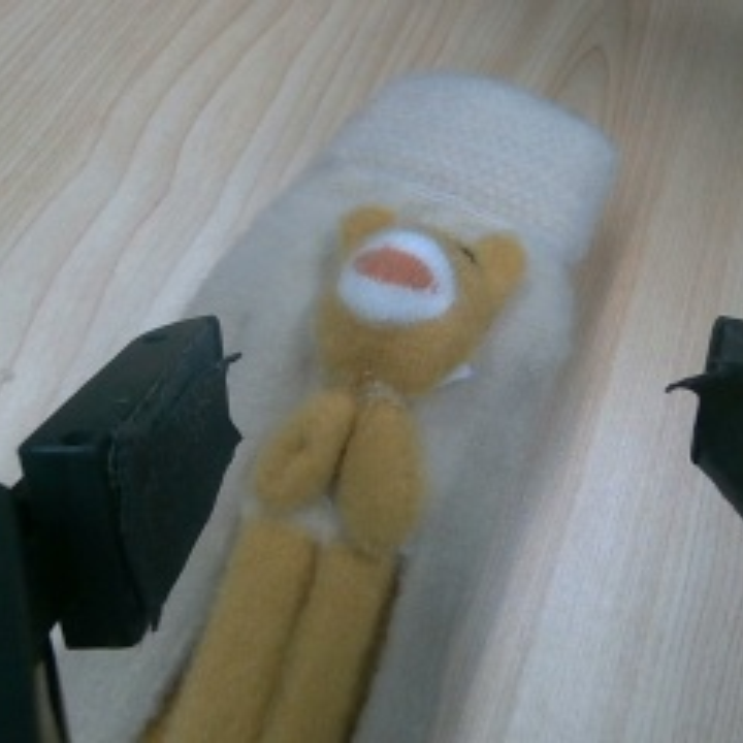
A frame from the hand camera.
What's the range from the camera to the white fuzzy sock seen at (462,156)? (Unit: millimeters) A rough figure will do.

It's roughly 174 mm from the lens.

